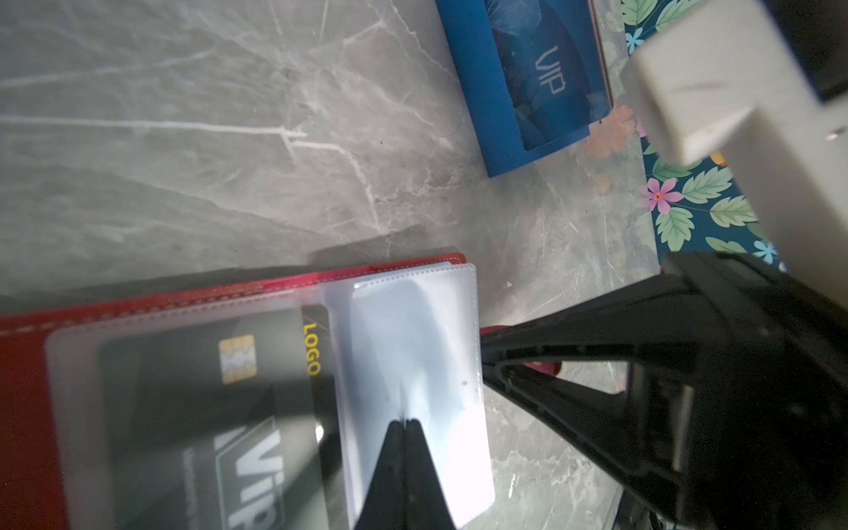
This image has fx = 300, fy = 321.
Q1. In this frame rotated by 180 degrees, is the dark blue VIP card at <546, 77> to the right or left of the black VIP credit card at <206, 390>?
A1. left

Q2. If I put my fingers on the left side of the dark blue VIP card at <546, 77>, from the camera's view, are they between the dark blue VIP card at <546, 77> and the black VIP credit card at <206, 390>?
A2. yes

Q3. If a point cloud filter discards everything nearer than a cutoff distance, which of the black VIP credit card at <206, 390> or the dark blue VIP card at <546, 77> could survive while the other is cut?
A3. the dark blue VIP card

Q4. Suppose a lens blur is added that grows stronger with distance from the camera. Which of the black VIP credit card at <206, 390> or the dark blue VIP card at <546, 77> would be more blurred?
A4. the dark blue VIP card

